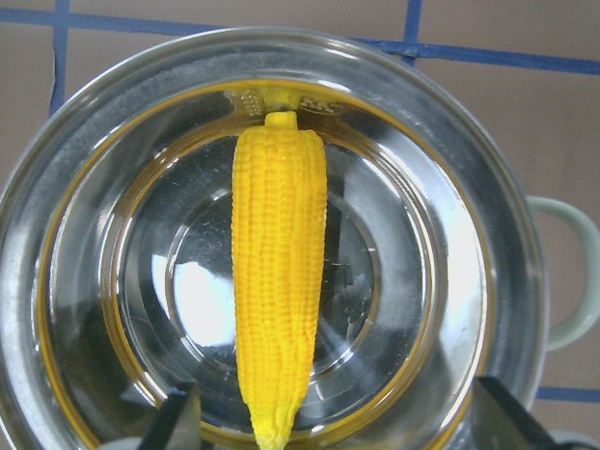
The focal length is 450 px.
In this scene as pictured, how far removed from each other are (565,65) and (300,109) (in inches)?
8.47

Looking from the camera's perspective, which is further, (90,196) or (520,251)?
(90,196)

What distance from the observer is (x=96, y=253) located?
24.2 centimetres

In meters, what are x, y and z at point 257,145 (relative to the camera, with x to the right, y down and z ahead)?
(-0.021, -0.038, 0.217)

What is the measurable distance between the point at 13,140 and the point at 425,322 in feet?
0.966

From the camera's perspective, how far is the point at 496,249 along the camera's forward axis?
19.5 centimetres

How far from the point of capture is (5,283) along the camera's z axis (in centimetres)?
18.7

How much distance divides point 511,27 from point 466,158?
0.592 feet

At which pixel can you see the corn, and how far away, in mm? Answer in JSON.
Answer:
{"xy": [280, 286], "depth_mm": 221}

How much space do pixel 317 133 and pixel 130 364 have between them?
0.550 ft

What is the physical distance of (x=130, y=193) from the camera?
24.7cm

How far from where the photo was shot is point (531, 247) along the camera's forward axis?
187mm

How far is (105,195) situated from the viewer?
9.05 inches

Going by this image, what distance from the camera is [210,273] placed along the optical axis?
0.918ft

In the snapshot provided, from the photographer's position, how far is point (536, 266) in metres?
0.188

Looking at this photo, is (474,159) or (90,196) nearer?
(474,159)

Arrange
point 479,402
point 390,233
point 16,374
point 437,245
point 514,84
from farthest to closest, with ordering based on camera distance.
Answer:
point 514,84, point 390,233, point 437,245, point 16,374, point 479,402

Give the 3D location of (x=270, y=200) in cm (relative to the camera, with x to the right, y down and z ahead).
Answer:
(-1.4, -1.2, 21.7)
